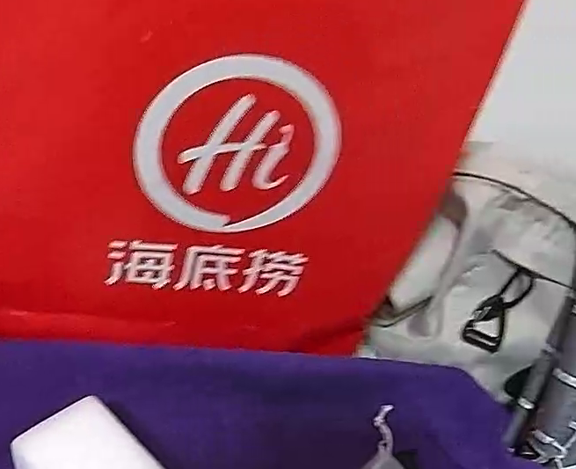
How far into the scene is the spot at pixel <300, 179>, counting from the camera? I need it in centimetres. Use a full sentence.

The spot at pixel <300, 179> sits 24.5 centimetres from the camera.

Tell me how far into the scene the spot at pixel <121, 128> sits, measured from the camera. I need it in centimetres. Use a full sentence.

From the viewpoint of this photo, the spot at pixel <121, 128> is 20.6 centimetres away.

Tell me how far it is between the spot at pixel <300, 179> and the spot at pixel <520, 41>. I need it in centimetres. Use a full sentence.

The direct distance between the spot at pixel <300, 179> and the spot at pixel <520, 41> works out to 26.0 centimetres.

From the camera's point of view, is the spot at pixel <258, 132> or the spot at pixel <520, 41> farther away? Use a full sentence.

From the camera's viewpoint, the farther of the spot at pixel <520, 41> and the spot at pixel <258, 132> is the spot at pixel <520, 41>.

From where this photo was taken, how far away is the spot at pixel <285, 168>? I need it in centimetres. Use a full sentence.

The z-distance from the camera to the spot at pixel <285, 168> is 23.9 centimetres.

